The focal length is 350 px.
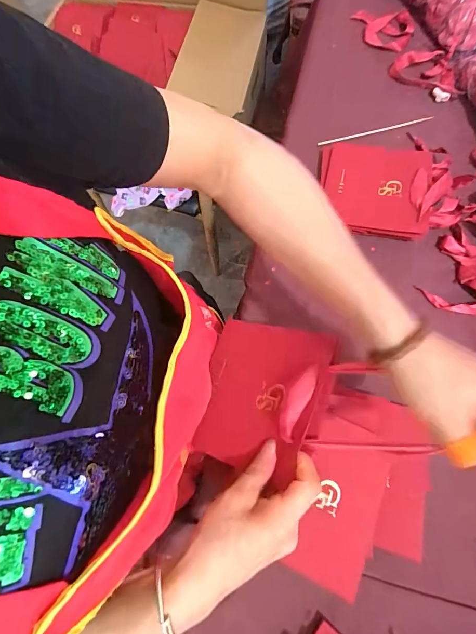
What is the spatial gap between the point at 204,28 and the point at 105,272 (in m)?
1.167

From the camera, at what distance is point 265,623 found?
39.2 cm

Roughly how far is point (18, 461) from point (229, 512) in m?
0.172

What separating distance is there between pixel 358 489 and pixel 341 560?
0.062m

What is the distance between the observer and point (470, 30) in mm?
542

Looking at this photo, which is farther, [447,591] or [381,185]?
[381,185]

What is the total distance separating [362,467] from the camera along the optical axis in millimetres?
379

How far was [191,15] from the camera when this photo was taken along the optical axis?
0.934 meters

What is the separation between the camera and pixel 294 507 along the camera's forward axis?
10.75 inches

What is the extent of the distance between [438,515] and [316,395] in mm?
217

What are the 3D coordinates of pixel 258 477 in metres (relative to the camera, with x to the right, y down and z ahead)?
(0.016, 0.128, 0.302)

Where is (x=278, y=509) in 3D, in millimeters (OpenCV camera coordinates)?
(29, 138, 274)

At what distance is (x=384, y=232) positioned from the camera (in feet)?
1.524

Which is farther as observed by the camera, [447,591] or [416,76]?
[416,76]

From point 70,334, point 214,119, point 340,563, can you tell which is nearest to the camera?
point 70,334

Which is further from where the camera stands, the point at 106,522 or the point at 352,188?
the point at 352,188

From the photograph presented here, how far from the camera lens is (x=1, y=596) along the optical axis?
14.7 cm

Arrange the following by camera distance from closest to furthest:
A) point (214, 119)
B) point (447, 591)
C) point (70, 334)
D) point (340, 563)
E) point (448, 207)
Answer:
point (70, 334), point (214, 119), point (340, 563), point (447, 591), point (448, 207)

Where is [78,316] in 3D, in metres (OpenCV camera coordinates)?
(-0.073, -0.002, 0.159)

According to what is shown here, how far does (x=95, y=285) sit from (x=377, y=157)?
1.584 feet

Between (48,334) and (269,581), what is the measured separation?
0.383 meters

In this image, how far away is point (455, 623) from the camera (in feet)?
1.257

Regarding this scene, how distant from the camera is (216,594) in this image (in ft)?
0.884
